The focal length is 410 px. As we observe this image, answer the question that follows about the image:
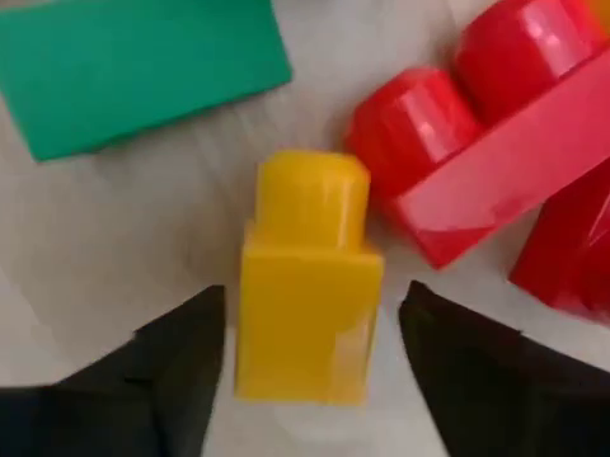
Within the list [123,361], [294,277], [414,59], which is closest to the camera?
[123,361]

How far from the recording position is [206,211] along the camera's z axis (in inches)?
4.67

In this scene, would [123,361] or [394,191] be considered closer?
[123,361]

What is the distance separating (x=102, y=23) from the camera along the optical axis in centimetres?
8.8

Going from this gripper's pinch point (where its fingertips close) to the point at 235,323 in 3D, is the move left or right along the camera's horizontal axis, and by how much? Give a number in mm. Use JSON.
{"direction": "left", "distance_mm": 24}

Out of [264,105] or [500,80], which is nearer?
[500,80]

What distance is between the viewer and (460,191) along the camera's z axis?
0.090 m

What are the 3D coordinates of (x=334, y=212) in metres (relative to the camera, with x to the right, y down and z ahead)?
(0.006, -0.004, 0.092)

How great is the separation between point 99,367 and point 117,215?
0.216ft

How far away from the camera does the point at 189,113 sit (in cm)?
10.0

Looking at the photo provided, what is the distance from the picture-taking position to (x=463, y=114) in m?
0.093

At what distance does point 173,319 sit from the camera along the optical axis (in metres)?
0.080

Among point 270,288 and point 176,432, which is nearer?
point 176,432

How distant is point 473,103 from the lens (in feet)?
0.341

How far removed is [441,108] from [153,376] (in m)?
0.077

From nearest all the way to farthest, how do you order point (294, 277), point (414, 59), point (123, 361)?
point (123, 361)
point (294, 277)
point (414, 59)

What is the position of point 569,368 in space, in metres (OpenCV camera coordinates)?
(0.042, 0.022, 0.067)

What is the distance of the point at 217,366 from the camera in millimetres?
94

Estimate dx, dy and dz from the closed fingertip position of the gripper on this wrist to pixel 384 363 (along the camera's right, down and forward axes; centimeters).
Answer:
(2.3, 2.5, 2.5)

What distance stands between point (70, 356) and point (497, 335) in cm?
12.1

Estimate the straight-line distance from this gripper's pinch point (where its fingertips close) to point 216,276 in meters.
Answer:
0.033

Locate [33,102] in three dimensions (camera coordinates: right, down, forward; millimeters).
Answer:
(-59, -28, 85)

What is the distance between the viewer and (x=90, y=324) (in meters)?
0.122

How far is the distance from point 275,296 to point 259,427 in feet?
0.223

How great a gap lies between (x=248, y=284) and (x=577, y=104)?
0.079 meters

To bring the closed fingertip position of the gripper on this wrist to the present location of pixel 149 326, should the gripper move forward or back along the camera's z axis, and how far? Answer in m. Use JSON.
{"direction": "back", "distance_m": 0.034}

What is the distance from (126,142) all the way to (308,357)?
76 mm
